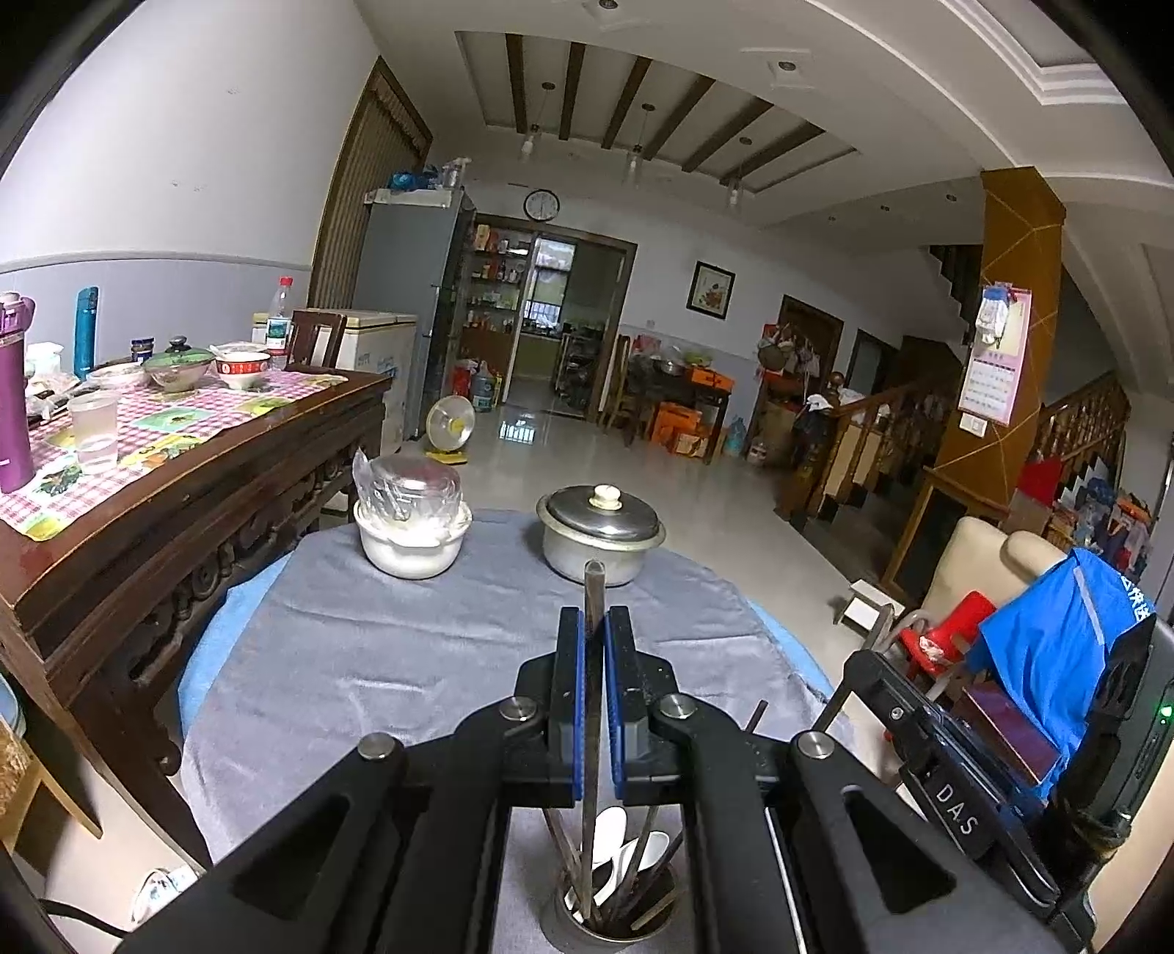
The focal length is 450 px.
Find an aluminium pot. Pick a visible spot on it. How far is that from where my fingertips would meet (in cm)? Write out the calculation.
Where the fingertips would meet: at (585, 621), depth ≈ 13.1 cm
Aluminium pot: at (605, 525), depth ≈ 70.9 cm
Ahead = object depth − fingertip depth = 70.9 − 13.1 = 57.8 cm
Right of the fingertips ≈ 3.1 cm
Down from the fingertips ≈ -0.1 cm
Distance = √(ahead² + right² + down²) = √(57.8² + 3.1² + (-0.1)²) = 57.9 cm
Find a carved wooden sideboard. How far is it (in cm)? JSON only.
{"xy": [258, 494], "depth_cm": 51.7}
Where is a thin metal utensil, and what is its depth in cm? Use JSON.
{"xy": [596, 621], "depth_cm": 12.0}
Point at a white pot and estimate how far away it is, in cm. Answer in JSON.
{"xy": [405, 561], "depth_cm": 60.5}
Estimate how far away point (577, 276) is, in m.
4.604
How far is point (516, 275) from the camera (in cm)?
442.6
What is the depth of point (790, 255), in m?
4.336
